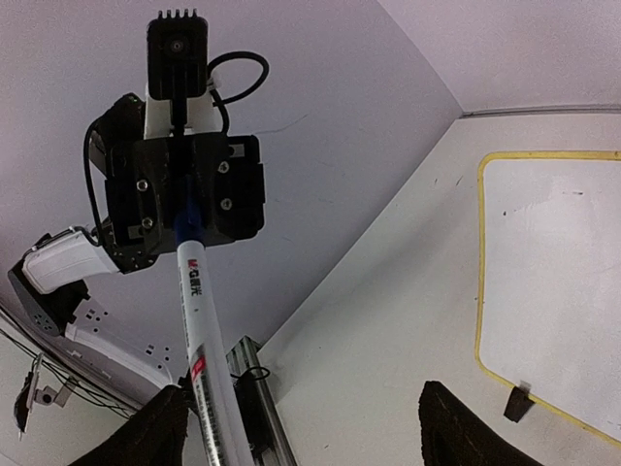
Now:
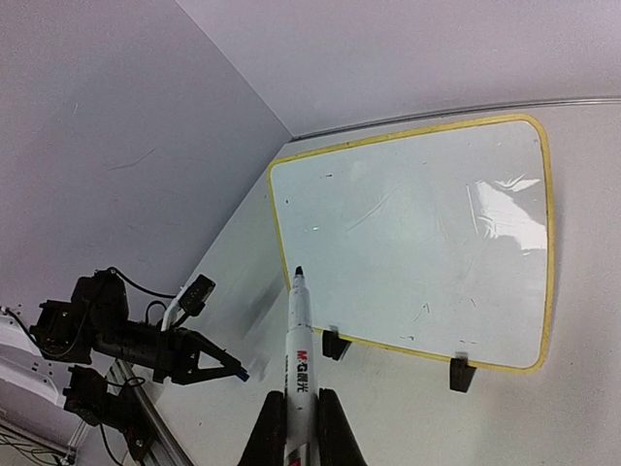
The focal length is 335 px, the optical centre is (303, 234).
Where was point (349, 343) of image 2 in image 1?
[533, 404]
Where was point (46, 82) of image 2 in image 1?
hidden
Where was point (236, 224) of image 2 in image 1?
[399, 209]
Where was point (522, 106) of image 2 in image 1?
out of view
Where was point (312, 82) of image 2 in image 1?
[495, 50]
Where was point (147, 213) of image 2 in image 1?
[296, 186]
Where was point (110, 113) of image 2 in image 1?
[255, 70]
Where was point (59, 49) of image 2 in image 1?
[191, 0]
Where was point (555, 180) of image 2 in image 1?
out of view
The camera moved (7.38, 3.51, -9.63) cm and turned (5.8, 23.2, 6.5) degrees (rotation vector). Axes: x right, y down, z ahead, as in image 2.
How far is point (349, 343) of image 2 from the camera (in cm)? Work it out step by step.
In image 1: (533, 404)
Lens distortion: too large to triangulate
Depth by eye ~ 38.9 cm
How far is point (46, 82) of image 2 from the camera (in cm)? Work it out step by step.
In image 1: hidden, so can't triangulate
Depth by eye ~ 52.0 cm
